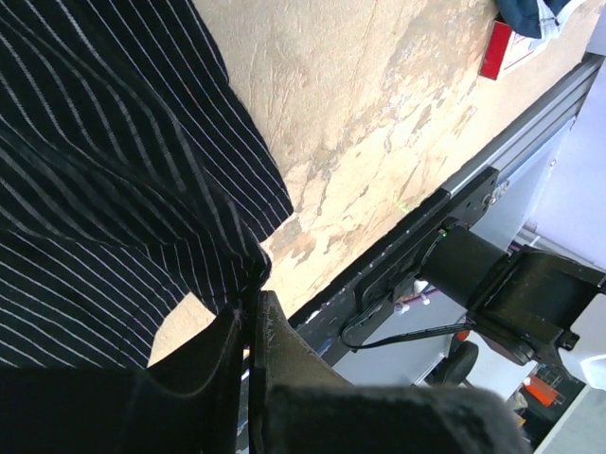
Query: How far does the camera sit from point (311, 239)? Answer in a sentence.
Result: The z-distance from the camera to point (311, 239) is 26.9 cm.
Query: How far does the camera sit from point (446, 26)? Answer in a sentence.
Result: The z-distance from the camera to point (446, 26) is 24.3 cm.
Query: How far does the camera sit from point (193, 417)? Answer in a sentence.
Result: The z-distance from the camera to point (193, 417) is 4.5 cm.
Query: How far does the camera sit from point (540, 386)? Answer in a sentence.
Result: The z-distance from the camera to point (540, 386) is 267.0 cm.
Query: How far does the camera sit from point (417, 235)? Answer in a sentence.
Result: The z-distance from the camera to point (417, 235) is 37.7 cm.
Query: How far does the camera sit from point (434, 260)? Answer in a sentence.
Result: The z-distance from the camera to point (434, 260) is 38.2 cm.
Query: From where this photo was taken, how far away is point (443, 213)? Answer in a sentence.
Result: The image puts point (443, 213) at a depth of 38.8 cm.
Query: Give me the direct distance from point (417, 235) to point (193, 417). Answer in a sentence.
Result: From point (417, 235) to point (193, 417) it is 35.2 cm.
